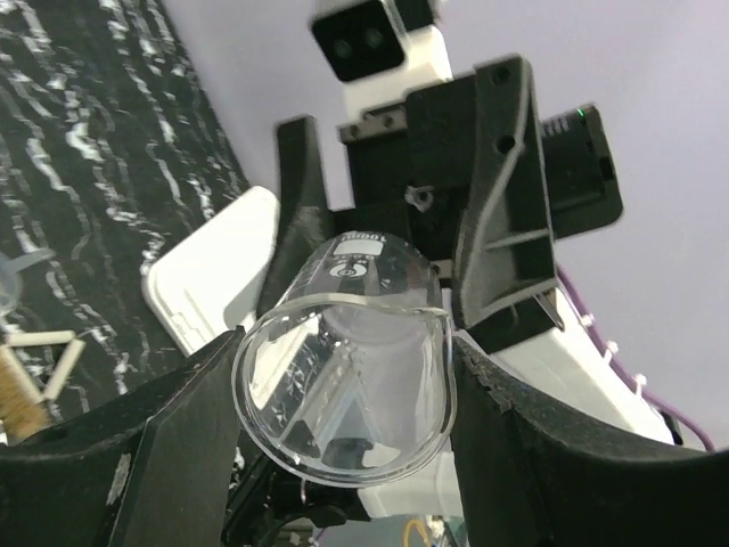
distance pixel (247,312) to pixel (418,381) (centimeters) = 54.0
pixel (286,73) range from camera (centimeters) = 68.1
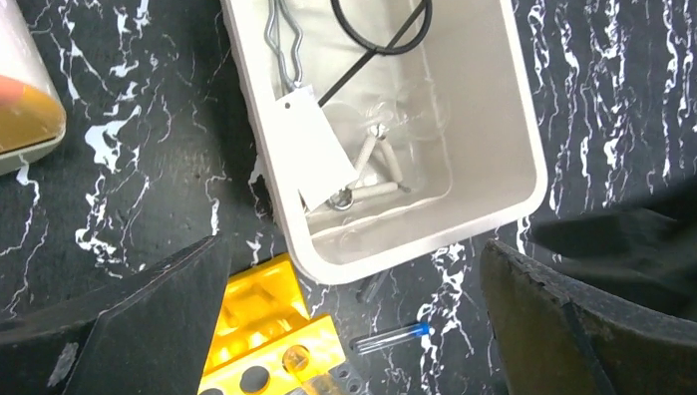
distance the tub near (512,139) to the blue-tipped tube near (394,336) (centimeters) = 22.9
the tub near (512,139) range from camera (centimeters) = 34.9
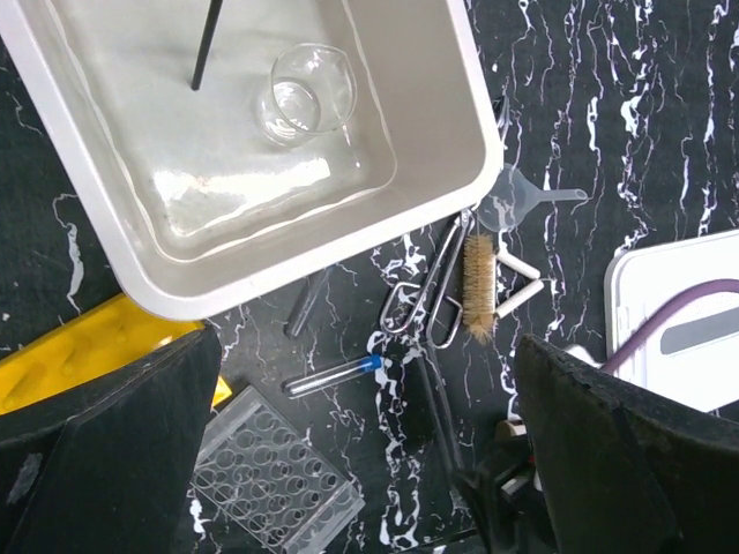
distance pixel (169,32) to pixel (643,382) (centimeters) = 56.5
pixel (169,32) range from camera (centimeters) = 34.3
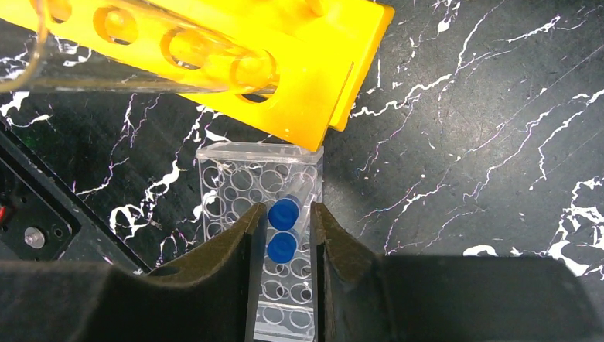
distance pixel (49,182) to pixel (295,299) (centimeters) = 22.9
pixel (184,230) range from camera (centimeters) = 26.6
